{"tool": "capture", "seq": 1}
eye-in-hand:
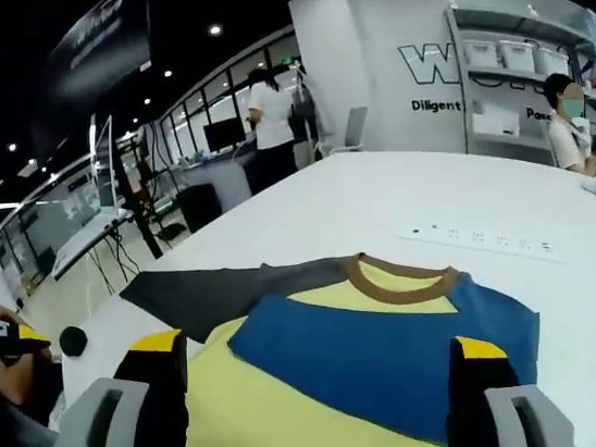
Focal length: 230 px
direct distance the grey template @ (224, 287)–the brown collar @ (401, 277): 24.5 cm
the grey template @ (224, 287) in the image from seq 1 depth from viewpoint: 31.9 cm
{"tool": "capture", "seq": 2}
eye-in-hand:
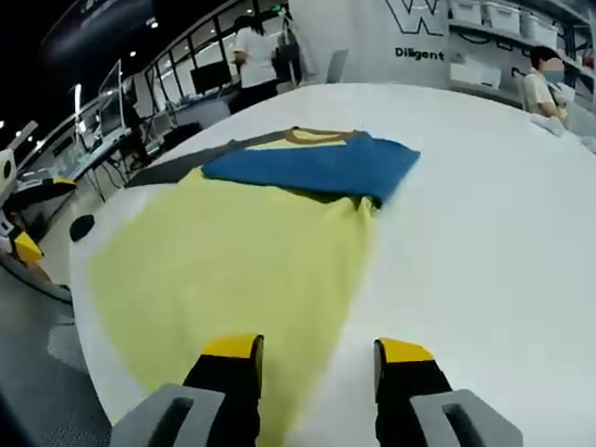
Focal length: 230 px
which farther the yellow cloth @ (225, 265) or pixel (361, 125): Pixel (361, 125)
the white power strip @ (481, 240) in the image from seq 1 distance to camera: 25.9 cm
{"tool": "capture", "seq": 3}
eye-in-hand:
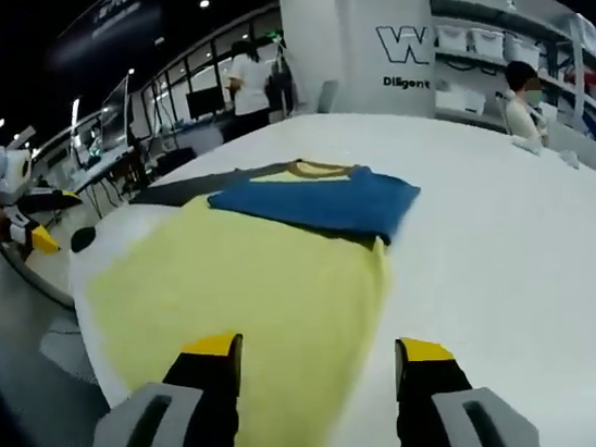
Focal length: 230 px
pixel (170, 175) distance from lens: 60.8 cm
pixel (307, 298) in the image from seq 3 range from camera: 18.3 cm
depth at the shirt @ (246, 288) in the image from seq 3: 20.3 cm
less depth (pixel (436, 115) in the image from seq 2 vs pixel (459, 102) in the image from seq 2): Pixel (436, 115) in the image from seq 2
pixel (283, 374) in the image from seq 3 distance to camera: 13.1 cm
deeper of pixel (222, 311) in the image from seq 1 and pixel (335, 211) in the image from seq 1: Pixel (335, 211) in the image from seq 1
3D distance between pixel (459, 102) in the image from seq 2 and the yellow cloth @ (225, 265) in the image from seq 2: 76.7 cm
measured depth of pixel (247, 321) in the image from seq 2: 14.9 cm
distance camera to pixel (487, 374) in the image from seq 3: 8.9 cm
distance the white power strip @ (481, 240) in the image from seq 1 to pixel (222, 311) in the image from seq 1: 38.0 cm
